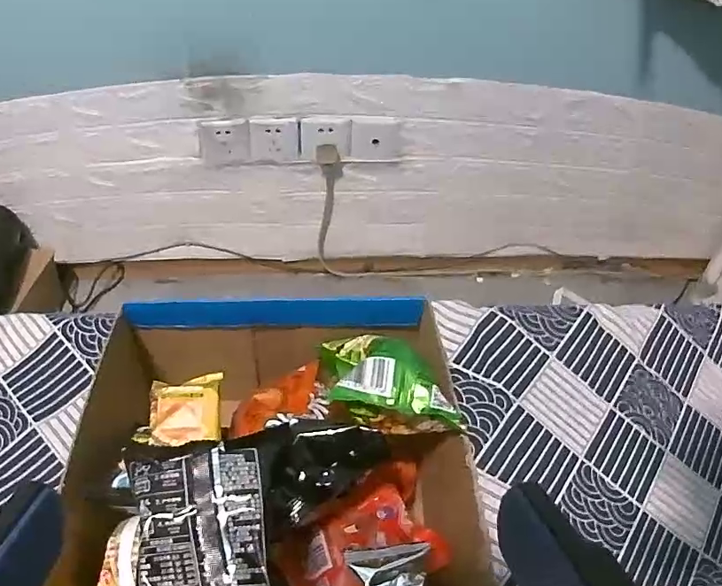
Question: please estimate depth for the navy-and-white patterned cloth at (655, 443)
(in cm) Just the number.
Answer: 44.1

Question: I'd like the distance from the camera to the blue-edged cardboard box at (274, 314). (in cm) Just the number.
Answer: 38.6

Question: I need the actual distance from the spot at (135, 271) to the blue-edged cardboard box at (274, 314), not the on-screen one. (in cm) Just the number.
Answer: 77.9

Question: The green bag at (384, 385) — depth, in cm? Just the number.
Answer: 30.3

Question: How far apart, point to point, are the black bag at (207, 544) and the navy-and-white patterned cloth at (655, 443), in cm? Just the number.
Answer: 41.0

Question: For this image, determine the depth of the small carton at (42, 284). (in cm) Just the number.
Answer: 92.0

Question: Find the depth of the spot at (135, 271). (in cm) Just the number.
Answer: 105.2

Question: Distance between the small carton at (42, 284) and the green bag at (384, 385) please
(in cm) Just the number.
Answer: 88.1

